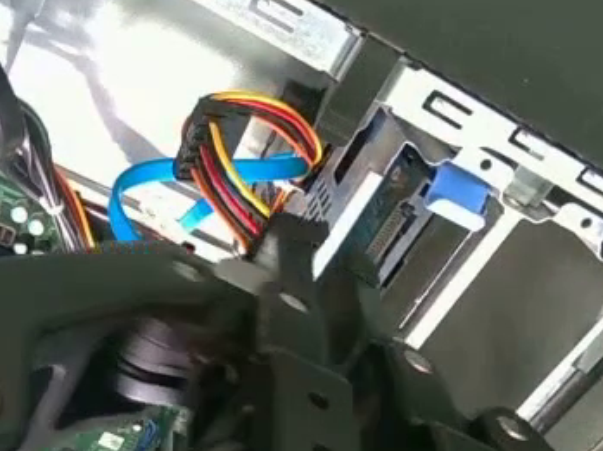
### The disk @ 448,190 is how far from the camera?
185 mm from the camera.

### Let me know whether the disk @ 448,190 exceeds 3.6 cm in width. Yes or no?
no

